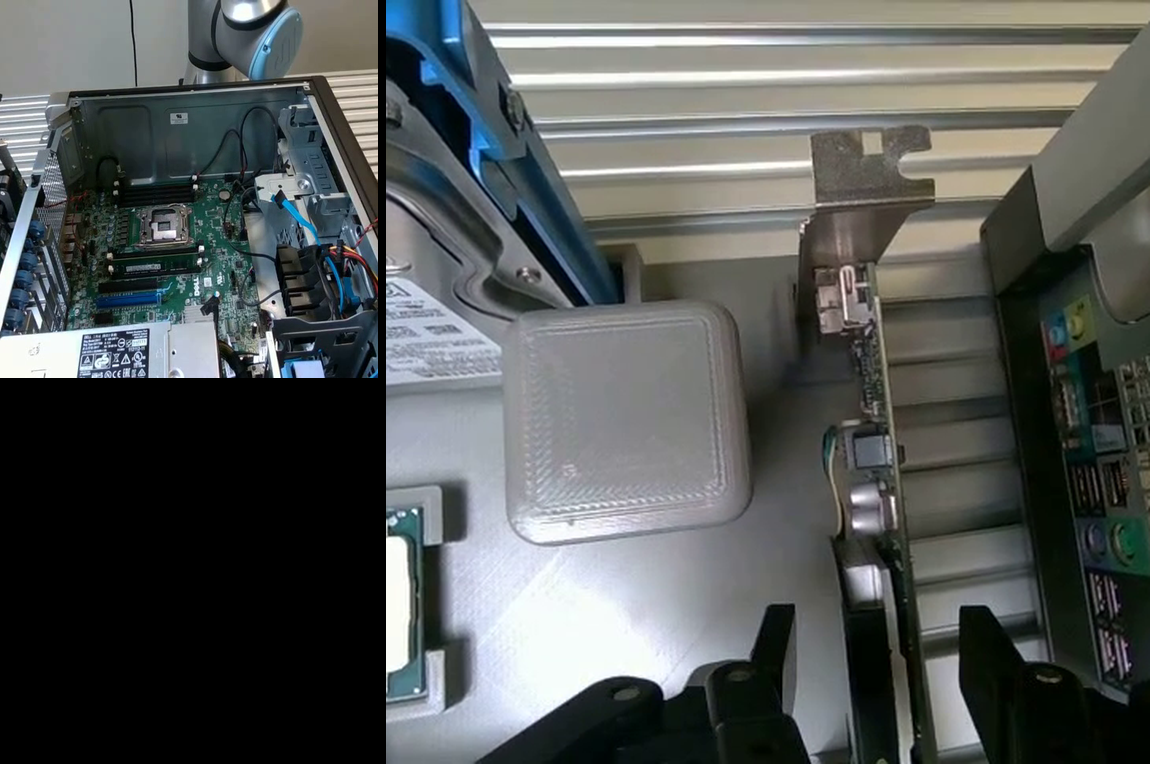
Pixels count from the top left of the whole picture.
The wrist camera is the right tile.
Query: Planning a pinch grasp on the grey block @ [628, 418]: how wide is it, in centimeters?
Result: 2.8 centimetres.
Query: how far apart the gpu @ [877, 460] and the grey block @ [628, 418]
[centimeters]
Result: 7.4 centimetres.
Query: What is the depth value of the gpu @ [877, 460], in centimeters?
Result: 13.7 centimetres.
